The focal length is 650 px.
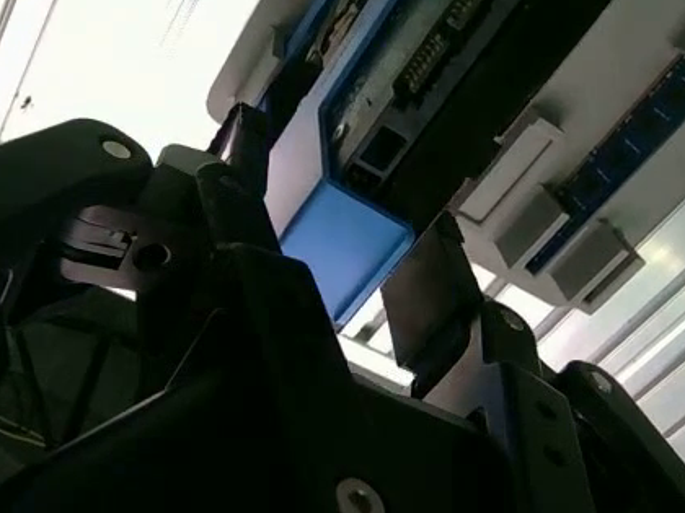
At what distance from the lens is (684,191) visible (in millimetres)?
307

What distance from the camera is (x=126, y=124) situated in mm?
274

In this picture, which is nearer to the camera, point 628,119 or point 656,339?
point 628,119

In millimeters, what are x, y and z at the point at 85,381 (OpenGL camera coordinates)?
(-500, -245, -1235)

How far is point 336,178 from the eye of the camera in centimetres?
12.2

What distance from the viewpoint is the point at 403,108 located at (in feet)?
0.382

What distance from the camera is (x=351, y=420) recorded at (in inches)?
2.91

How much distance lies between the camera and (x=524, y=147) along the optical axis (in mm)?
276

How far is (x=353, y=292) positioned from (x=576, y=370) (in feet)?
0.140

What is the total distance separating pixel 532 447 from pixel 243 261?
4.5 cm

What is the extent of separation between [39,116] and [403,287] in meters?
0.202

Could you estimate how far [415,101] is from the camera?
0.116 m

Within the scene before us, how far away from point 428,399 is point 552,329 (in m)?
0.253

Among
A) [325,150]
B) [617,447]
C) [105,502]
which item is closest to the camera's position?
[105,502]

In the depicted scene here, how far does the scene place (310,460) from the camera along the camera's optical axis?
6.6 centimetres

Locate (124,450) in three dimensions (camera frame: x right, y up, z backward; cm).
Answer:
(-2.2, -2.0, -6.6)

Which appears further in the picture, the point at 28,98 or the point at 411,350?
the point at 28,98

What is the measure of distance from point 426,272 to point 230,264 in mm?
60

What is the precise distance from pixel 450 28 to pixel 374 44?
0.100ft

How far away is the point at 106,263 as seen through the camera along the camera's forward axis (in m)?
0.098

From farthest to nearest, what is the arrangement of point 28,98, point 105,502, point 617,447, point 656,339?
point 656,339
point 28,98
point 617,447
point 105,502

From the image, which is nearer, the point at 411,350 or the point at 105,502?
the point at 105,502

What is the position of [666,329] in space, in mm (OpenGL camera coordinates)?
(172, -39, -360)
